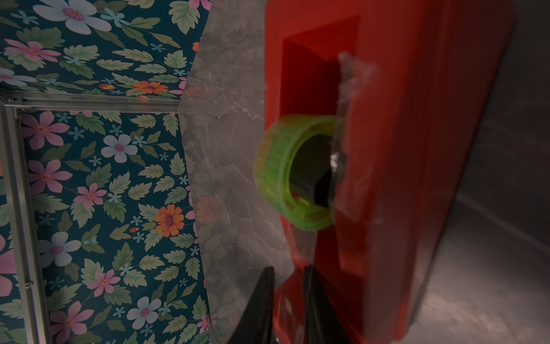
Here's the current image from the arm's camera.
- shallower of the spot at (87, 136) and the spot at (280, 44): the spot at (280, 44)
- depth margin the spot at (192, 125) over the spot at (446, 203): 0.425 m
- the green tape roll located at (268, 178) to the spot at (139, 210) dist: 0.771 m
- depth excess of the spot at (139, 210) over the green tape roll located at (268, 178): 0.576 m
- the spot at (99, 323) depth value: 0.567 m
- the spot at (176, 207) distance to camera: 0.704 m
